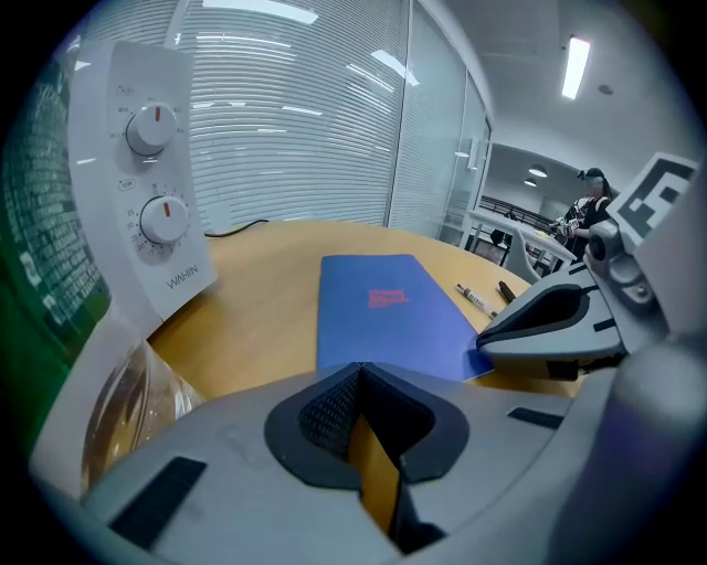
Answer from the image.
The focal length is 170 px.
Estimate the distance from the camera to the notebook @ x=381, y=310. 0.166 metres
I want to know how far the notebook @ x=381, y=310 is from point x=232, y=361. 0.139 metres
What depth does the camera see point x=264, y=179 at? 0.472 metres
